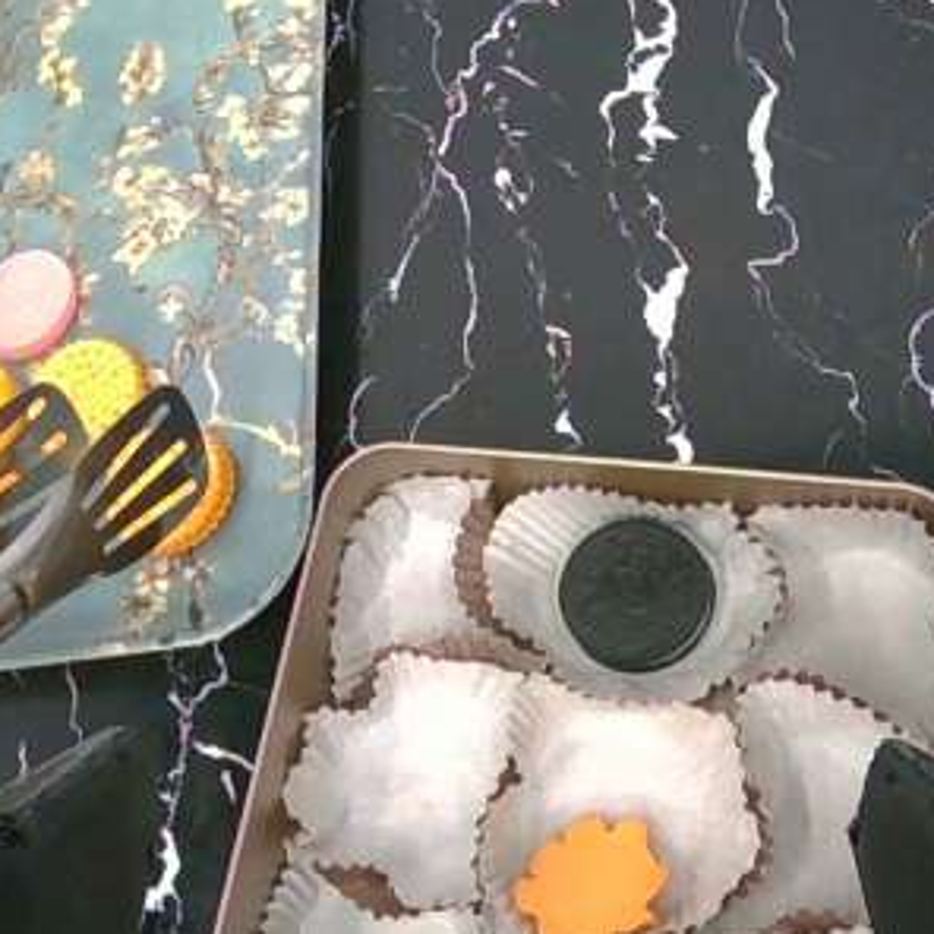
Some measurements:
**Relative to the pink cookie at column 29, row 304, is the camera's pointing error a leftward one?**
No.

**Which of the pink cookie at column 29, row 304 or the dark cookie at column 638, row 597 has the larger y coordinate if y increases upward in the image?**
The pink cookie.

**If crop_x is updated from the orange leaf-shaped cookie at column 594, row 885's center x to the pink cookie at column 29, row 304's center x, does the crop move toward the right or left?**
Left.

